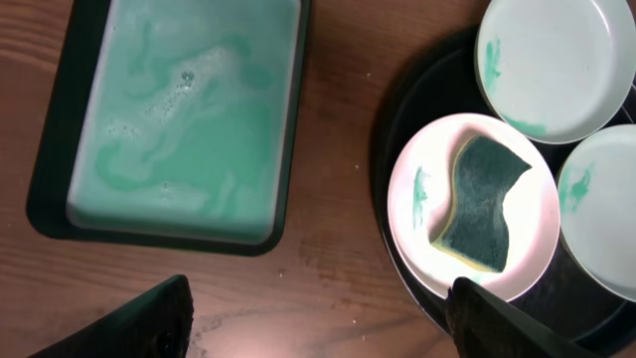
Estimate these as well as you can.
camera frame (x right, y down, z forward): where is the sponge relative to the fingertip point, in centimeters?
(15.8, -4.4, 20.4)
